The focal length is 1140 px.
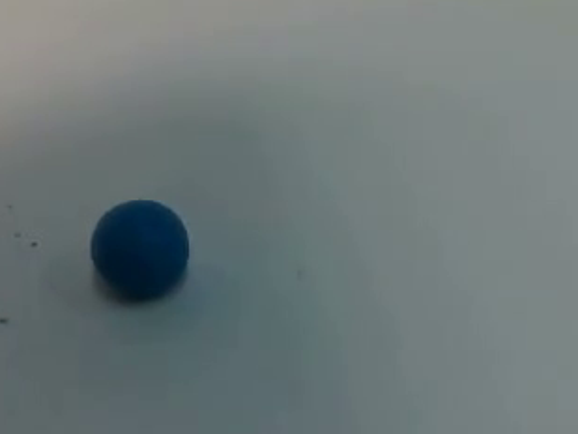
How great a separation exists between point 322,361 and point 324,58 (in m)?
0.213

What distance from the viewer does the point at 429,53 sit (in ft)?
2.080

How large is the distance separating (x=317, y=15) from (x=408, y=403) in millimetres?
280

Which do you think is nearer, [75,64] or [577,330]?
[577,330]

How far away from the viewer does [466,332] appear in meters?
0.492

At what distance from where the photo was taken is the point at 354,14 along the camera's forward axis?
2.188 feet

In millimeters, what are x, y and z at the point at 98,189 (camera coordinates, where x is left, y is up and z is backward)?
(96, 14, -578)

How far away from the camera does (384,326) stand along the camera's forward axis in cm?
49.8

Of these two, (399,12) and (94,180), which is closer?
(94,180)

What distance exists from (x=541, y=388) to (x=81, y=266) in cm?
22.1

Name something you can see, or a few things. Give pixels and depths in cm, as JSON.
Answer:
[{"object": "ball", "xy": [139, 247], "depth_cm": 49.6}]

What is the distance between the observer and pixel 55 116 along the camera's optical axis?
2.041ft

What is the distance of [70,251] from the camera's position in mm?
548

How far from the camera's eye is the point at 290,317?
50.6cm

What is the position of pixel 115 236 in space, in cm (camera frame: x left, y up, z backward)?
(7.6, -0.9, -50.0)

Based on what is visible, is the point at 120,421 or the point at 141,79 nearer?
the point at 120,421

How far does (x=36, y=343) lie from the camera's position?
20.01 inches

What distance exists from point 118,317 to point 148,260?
0.119 feet
